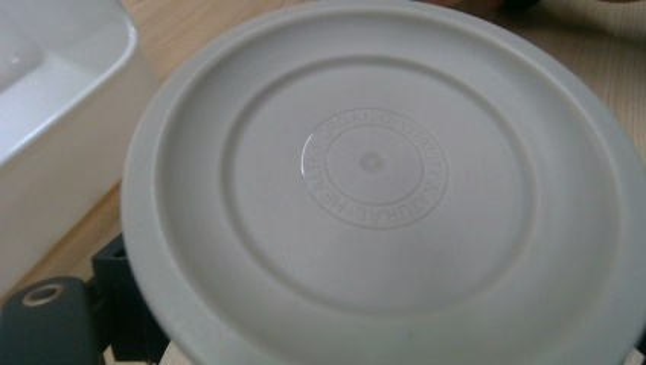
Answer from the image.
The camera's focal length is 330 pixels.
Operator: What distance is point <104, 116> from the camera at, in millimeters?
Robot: About 126 millimeters from the camera.
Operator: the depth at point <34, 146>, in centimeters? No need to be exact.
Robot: Maybe 11 centimeters.
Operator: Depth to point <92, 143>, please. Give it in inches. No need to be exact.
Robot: Depth: 5 inches.
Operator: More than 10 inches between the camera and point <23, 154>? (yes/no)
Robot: No.
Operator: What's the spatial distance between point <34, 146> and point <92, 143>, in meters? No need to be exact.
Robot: 0.02 meters
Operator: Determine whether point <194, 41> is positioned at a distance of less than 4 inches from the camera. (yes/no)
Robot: No.
